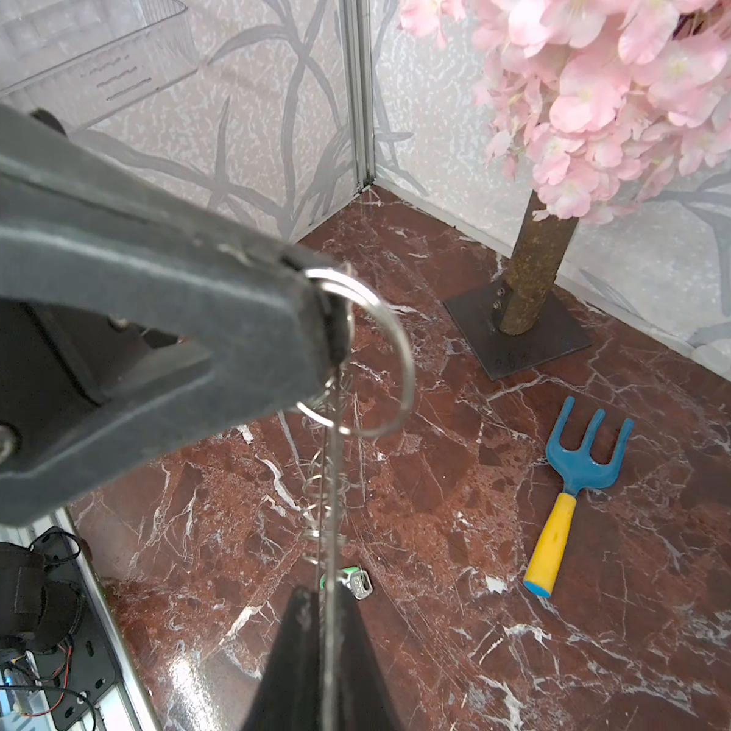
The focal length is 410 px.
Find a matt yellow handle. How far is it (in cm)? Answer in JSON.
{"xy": [553, 541], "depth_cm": 41.7}
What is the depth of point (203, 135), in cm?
59.5
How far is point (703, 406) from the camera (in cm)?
48.2
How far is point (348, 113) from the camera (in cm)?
73.1
